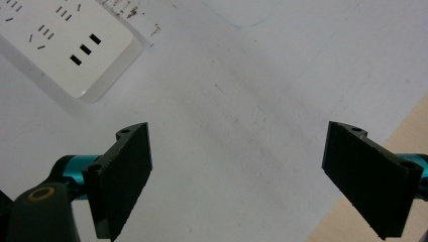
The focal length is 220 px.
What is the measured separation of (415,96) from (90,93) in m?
0.354

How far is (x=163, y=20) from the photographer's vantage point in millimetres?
246

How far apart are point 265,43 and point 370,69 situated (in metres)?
0.124

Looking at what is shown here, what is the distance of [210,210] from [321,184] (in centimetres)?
12.5

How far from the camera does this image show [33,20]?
0.699 feet

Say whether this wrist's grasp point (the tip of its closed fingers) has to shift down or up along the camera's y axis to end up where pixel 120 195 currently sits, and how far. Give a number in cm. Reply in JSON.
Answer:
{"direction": "down", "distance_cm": 1.7}

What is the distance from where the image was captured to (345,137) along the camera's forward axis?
0.287 ft

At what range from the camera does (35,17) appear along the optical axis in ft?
0.700

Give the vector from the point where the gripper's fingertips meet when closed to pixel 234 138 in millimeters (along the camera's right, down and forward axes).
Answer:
(15, 10, 128)

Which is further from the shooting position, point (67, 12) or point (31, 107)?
point (31, 107)

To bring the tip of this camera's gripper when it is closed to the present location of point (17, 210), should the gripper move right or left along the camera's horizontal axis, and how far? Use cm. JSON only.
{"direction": "left", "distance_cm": 5.6}

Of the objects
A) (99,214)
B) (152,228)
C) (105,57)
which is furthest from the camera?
(152,228)

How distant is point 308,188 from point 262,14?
20.2 cm

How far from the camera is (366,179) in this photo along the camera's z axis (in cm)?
7.7

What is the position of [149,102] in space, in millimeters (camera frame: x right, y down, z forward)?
(-69, -21, 241)

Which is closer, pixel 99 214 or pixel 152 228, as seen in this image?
pixel 99 214

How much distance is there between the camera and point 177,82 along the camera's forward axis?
0.795 ft

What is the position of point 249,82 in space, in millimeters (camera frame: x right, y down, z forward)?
(40, -44, 244)

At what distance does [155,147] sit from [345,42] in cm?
24.7

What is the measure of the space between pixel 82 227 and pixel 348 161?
26.1cm

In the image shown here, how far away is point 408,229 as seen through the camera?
0.798 ft

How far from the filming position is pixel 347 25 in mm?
251

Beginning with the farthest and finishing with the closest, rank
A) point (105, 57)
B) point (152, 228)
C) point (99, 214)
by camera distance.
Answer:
point (152, 228) > point (105, 57) > point (99, 214)

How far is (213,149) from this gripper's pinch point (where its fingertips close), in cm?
12.9

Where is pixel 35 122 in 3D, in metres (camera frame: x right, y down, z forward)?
(-0.194, 0.001, 0.237)

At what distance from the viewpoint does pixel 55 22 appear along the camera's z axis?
0.213 m
